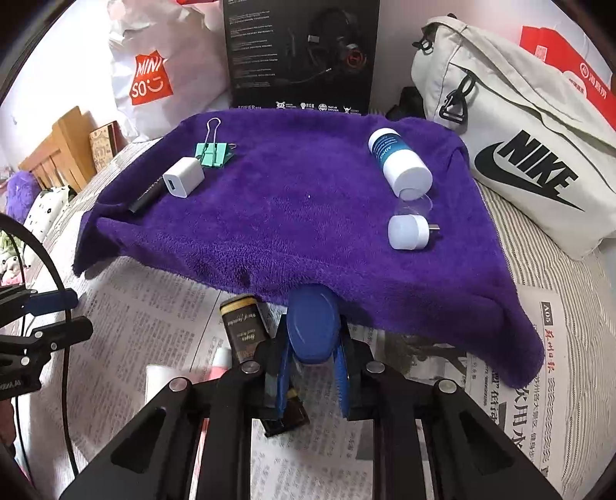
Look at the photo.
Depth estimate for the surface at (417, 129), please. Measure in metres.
0.213 m

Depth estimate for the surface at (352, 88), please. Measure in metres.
0.255 m

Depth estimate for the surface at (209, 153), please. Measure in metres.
0.213 m

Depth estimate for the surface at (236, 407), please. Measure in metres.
0.058 m

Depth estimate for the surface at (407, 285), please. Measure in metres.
0.102 m

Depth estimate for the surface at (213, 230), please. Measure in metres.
0.165 m

